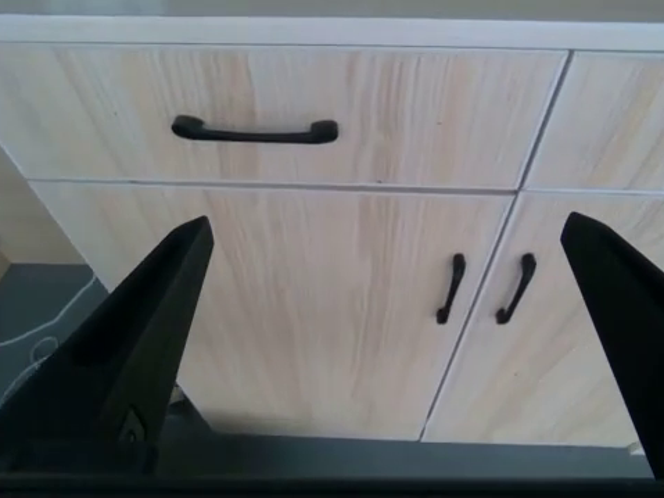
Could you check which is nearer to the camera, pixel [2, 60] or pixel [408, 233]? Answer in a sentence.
For pixel [2, 60] versus pixel [408, 233], closer to the camera is pixel [2, 60].
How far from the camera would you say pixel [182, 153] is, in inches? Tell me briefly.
The camera is separated from pixel [182, 153] by 15.7 in.
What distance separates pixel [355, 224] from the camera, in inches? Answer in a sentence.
As far as I can tell, pixel [355, 224] is 17.7 in from the camera.
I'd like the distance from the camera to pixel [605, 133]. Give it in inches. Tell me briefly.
Looking through the camera, pixel [605, 133] is about 14.0 in away.
